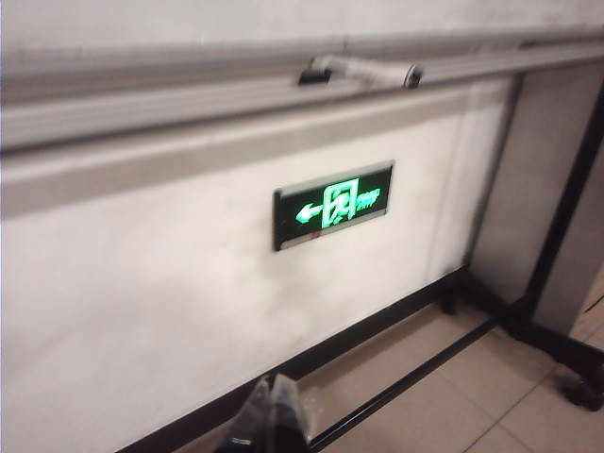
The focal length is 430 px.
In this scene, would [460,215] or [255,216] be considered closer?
[255,216]

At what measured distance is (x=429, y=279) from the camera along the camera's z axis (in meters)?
1.500

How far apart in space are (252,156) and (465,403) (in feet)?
2.875

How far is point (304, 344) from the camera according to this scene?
4.052ft

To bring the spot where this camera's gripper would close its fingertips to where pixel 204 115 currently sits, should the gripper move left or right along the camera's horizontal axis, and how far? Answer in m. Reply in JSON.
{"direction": "left", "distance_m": 0.079}

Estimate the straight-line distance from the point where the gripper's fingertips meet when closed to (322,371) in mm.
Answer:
1255

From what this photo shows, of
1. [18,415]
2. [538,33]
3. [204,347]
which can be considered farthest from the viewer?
[204,347]

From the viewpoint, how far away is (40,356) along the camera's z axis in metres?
0.754

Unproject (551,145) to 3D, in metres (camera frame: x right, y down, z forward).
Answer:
(0.626, -0.212, 1.117)

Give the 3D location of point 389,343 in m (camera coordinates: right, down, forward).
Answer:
(0.256, 0.376, 1.384)

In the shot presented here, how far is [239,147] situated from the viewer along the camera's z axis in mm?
822

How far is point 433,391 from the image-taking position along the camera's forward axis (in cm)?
119.2

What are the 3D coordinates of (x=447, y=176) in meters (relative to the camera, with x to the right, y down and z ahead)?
(0.406, -0.150, 1.264)

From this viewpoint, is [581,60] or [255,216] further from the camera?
[255,216]

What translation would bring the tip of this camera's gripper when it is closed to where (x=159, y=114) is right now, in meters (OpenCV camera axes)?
(-0.108, -0.127, 0.242)

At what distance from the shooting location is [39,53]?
0.324 m

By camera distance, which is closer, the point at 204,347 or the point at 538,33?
the point at 538,33

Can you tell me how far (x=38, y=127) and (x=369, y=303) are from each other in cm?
114.2

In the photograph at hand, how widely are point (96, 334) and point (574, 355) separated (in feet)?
3.983

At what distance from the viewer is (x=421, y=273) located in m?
1.440

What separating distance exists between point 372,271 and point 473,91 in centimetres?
56.6

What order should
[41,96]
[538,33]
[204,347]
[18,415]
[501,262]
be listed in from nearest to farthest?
[41,96]
[538,33]
[18,415]
[204,347]
[501,262]

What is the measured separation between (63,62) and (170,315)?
2.102 feet

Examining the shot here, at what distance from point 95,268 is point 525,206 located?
1113 mm

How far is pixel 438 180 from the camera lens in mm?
1247

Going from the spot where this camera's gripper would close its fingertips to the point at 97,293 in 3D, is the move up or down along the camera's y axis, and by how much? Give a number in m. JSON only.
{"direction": "down", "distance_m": 0.079}

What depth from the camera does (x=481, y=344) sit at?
135.0 centimetres
